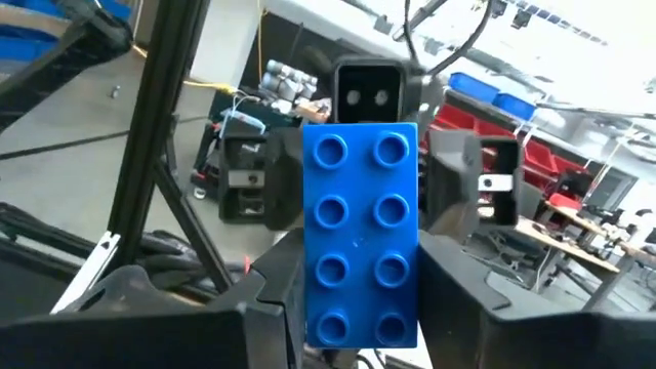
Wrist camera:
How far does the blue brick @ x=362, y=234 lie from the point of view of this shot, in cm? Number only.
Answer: 8.5
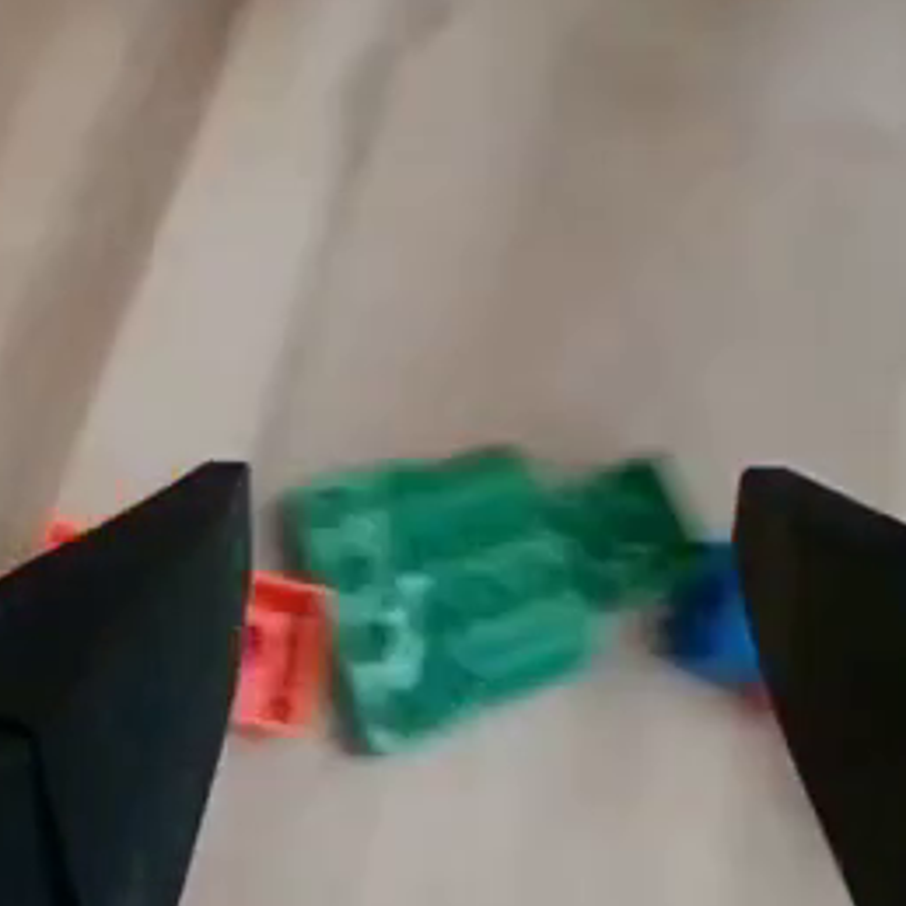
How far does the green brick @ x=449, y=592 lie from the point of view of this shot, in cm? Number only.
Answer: 26.8
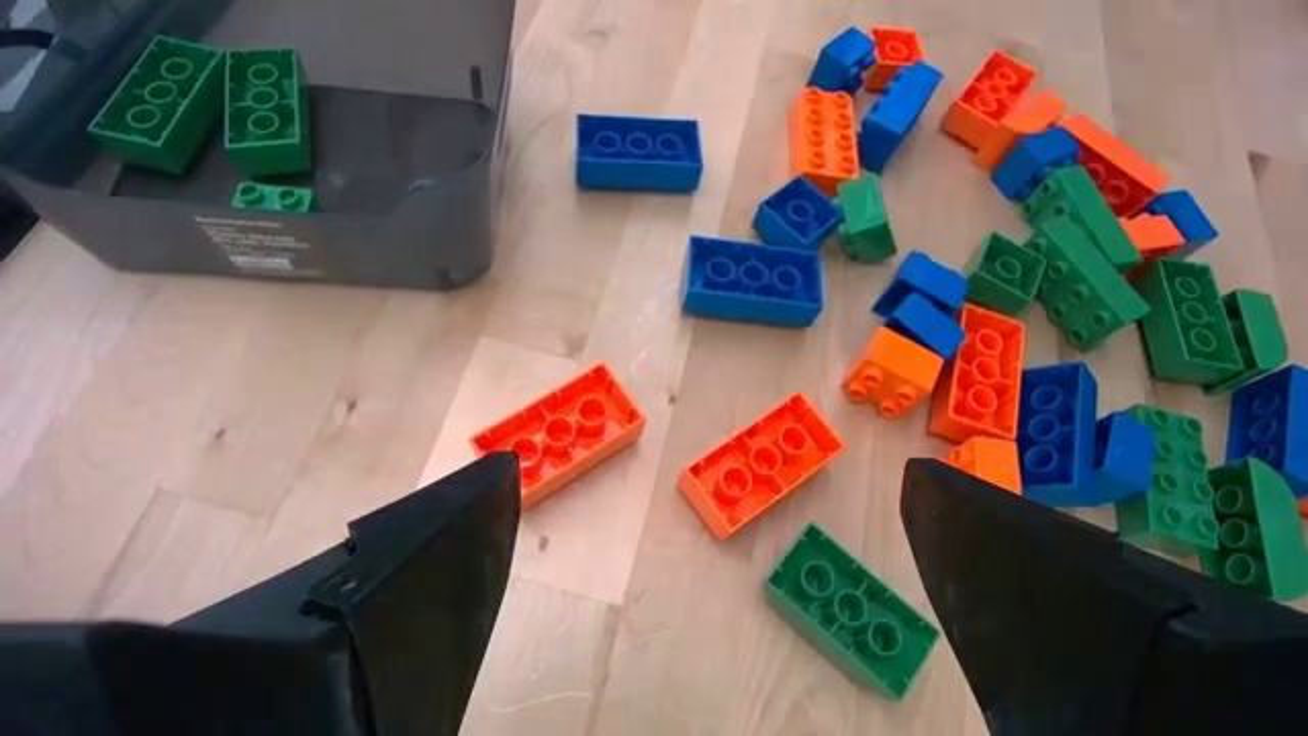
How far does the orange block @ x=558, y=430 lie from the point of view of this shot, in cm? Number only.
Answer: 27.6
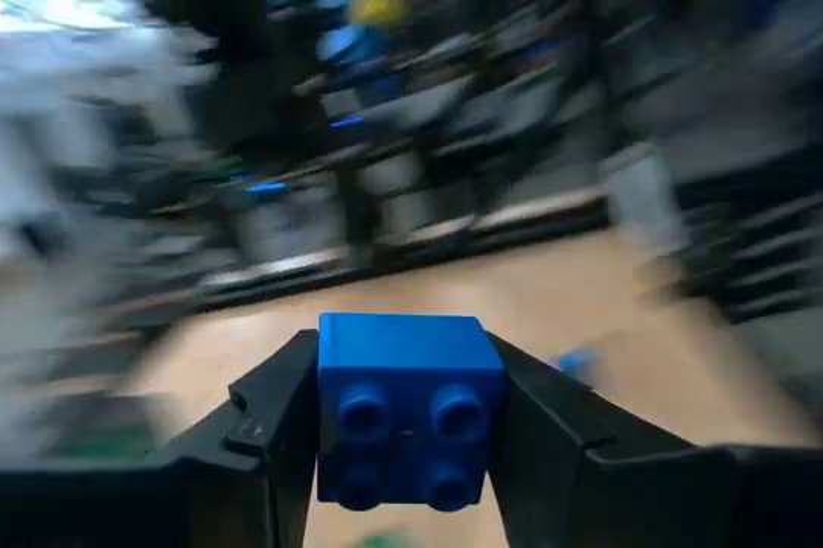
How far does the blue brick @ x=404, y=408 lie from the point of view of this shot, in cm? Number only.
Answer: 8.4
